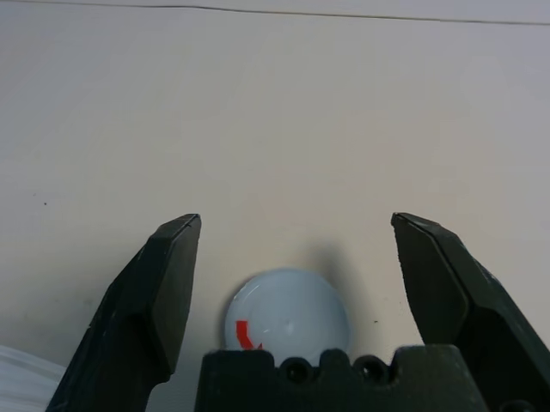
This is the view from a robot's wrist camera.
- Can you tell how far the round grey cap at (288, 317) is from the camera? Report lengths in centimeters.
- 16.0cm
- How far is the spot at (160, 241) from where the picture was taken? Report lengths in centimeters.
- 10.0cm
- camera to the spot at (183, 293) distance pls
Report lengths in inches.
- 4.2in
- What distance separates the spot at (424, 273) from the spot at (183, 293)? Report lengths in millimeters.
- 74mm
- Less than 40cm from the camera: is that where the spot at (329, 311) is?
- yes
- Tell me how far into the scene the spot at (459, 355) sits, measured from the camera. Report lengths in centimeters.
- 6.2cm
